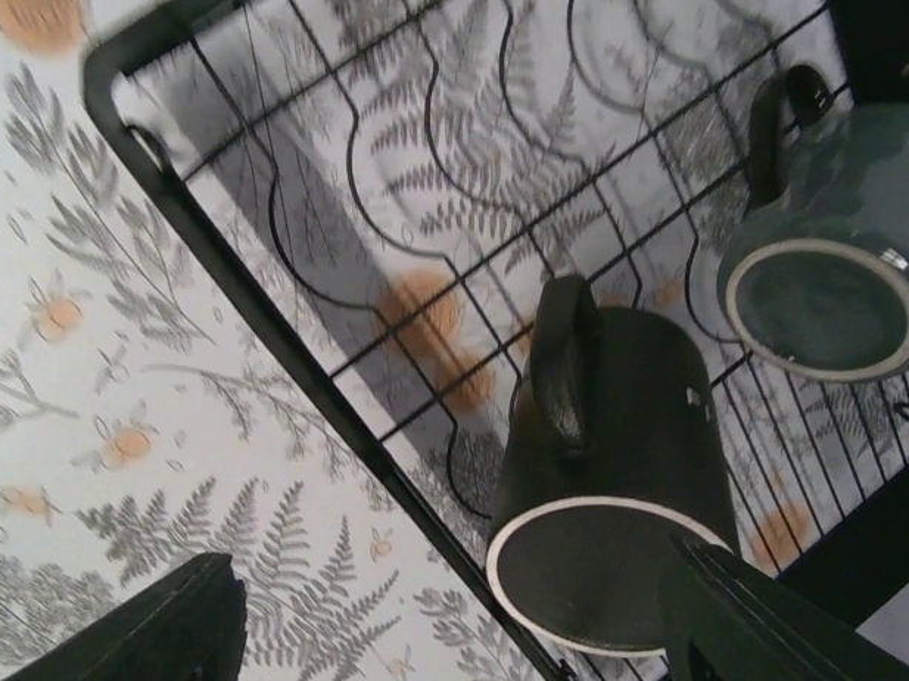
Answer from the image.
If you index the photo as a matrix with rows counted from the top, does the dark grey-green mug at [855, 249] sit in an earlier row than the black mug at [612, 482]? yes
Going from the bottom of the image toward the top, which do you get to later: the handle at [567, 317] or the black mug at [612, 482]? the handle
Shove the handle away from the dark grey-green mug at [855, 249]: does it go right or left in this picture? left
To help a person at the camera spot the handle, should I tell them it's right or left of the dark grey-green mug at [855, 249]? left
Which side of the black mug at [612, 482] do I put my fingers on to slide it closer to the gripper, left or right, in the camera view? right
